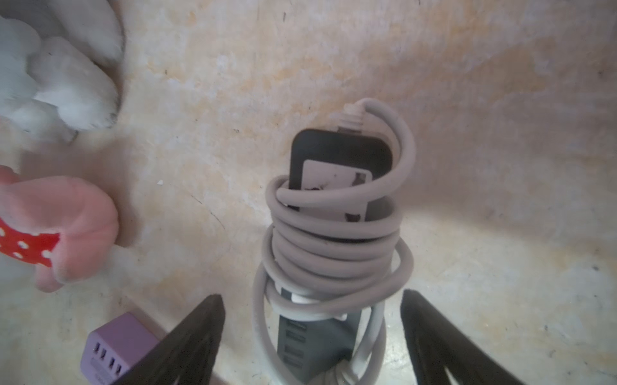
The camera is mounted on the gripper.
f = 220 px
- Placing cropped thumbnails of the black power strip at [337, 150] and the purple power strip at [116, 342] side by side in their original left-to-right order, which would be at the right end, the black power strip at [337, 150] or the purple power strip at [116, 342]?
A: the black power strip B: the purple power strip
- A
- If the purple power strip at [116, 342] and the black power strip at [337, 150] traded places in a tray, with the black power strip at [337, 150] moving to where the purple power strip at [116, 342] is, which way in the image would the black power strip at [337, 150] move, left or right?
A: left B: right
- A
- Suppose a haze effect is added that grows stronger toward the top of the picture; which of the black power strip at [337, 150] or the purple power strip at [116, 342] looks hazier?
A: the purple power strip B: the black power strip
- B
